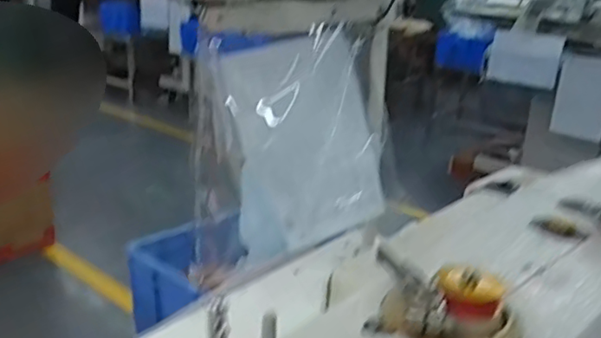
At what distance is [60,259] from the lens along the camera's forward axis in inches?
90.99

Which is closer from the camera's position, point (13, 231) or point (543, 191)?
point (543, 191)

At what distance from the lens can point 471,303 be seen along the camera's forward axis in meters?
0.218

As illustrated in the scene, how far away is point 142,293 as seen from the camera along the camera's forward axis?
104.6 cm

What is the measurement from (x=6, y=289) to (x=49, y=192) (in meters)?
0.410

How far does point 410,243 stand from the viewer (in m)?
0.479

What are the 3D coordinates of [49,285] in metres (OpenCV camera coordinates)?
(-0.878, 0.408, 2.101)

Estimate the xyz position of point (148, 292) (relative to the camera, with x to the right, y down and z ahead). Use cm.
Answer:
(-26.0, 21.1, 102.7)

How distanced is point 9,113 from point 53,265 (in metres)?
0.599

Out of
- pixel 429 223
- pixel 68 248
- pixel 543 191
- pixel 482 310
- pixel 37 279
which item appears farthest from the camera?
pixel 68 248

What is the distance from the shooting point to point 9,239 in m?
2.304

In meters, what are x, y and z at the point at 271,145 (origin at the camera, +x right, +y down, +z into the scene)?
(-0.029, -0.024, 0.607)

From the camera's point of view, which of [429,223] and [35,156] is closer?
[429,223]

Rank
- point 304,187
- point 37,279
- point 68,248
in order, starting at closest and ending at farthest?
point 304,187, point 37,279, point 68,248

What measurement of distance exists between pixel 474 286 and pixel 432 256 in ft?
0.807

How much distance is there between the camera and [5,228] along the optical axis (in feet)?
7.562

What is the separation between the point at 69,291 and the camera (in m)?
2.076

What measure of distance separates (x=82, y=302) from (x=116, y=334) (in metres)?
0.183

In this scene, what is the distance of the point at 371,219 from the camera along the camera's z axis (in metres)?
0.674

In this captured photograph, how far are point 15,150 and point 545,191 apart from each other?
2276 millimetres

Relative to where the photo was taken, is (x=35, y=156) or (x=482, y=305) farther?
(x=35, y=156)

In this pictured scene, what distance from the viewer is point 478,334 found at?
21.3cm

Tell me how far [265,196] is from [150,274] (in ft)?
1.574
